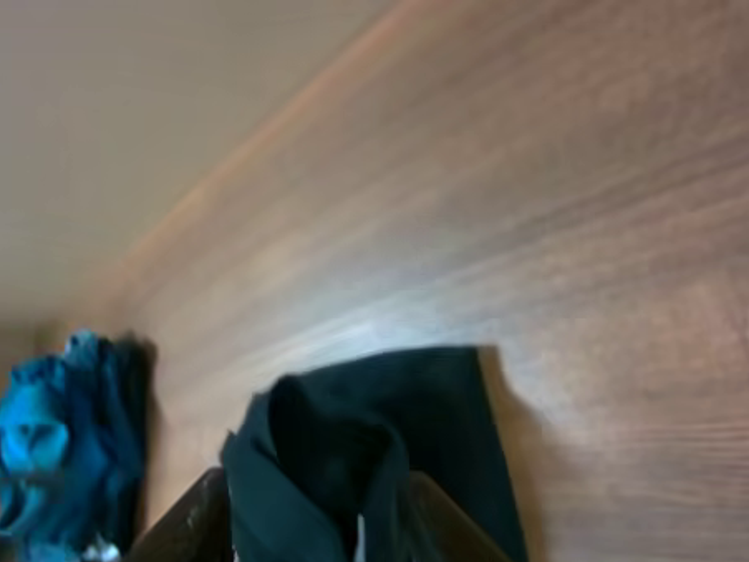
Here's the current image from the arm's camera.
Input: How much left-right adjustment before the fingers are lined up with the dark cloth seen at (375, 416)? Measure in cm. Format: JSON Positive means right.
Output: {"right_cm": 3.2}
